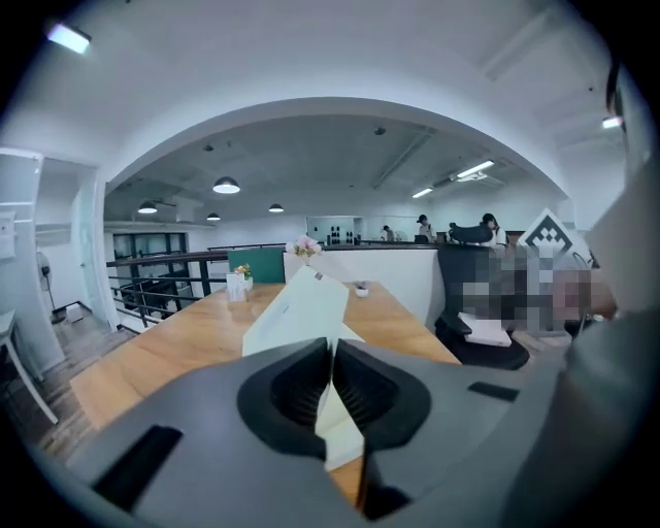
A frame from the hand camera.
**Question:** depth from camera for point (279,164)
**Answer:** Estimated at 3.804 metres.

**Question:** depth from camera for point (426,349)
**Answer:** Estimated at 0.341 metres.

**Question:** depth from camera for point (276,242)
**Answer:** Estimated at 5.144 metres.

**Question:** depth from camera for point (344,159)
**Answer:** Estimated at 3.764 metres.

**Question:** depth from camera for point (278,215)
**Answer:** Estimated at 5.043 metres.

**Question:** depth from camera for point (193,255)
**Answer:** Estimated at 1.057 metres.

